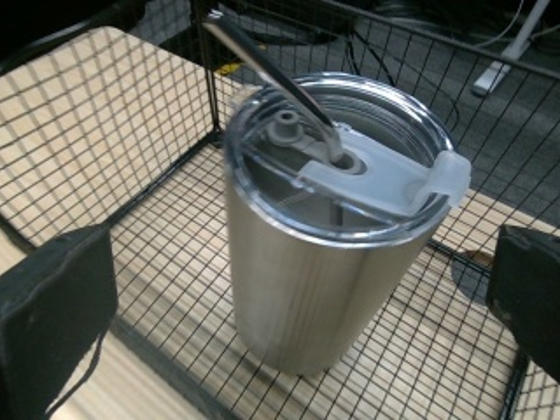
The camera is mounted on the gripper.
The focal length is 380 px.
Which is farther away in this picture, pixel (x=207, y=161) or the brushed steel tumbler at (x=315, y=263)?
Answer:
pixel (x=207, y=161)
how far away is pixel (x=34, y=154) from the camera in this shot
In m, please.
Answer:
0.368 m
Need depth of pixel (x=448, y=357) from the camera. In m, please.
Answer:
0.267 m
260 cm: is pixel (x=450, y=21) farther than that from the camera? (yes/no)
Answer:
no
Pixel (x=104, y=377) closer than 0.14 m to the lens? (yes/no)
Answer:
no
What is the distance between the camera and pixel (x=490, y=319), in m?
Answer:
0.283 m
